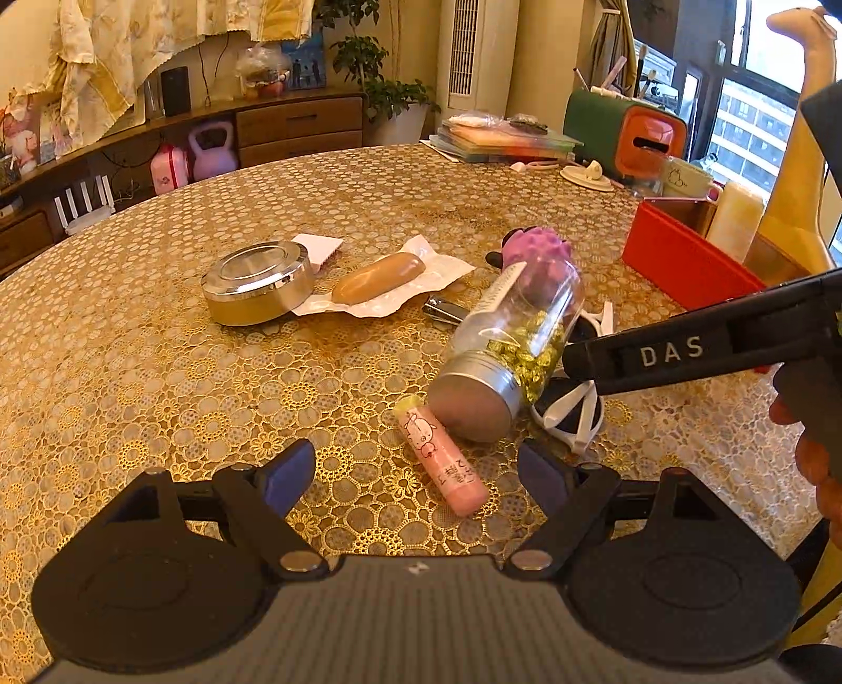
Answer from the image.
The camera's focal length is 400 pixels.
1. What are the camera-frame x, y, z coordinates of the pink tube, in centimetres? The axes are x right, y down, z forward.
[1.7, 5.2, 14.6]
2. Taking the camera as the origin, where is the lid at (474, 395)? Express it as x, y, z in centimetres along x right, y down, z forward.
[2.3, 1.8, 15.5]
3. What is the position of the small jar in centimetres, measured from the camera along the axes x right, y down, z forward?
[3.8, -0.2, 16.4]
